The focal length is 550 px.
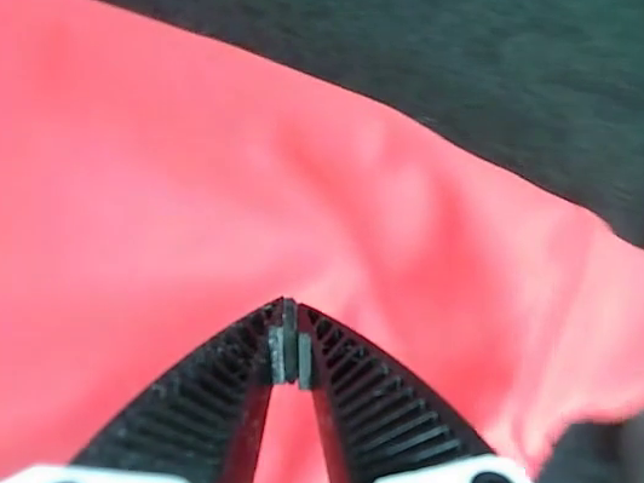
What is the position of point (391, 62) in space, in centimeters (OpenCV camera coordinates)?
(1.8, -4.7, 14.4)

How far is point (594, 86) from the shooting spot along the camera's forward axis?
0.148 meters

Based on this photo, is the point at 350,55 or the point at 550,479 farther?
the point at 550,479

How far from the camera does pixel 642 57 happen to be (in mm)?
146

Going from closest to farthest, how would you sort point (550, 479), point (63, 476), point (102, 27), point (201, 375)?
point (63, 476) → point (201, 375) → point (102, 27) → point (550, 479)

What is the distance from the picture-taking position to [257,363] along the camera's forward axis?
107 mm

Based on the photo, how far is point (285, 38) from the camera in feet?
0.462

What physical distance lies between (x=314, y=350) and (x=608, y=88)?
0.107 meters

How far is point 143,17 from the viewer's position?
13.8 cm

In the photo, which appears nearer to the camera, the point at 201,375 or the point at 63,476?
the point at 63,476

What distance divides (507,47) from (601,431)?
12.5 cm

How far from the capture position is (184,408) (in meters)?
0.094

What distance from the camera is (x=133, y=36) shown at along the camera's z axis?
137mm

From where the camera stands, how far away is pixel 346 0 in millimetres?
139

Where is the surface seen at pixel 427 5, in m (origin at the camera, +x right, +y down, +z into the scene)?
(0.027, -0.060, 0.140)

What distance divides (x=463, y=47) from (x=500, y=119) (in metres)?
0.022

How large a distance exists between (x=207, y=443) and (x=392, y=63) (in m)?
0.104

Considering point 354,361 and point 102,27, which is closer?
point 354,361

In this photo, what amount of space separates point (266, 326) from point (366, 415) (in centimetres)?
3.3

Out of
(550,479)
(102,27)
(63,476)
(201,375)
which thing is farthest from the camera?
(550,479)

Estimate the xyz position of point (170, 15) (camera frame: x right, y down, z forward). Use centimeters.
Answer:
(-3.8, -5.7, 13.8)

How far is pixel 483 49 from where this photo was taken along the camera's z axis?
14.4cm
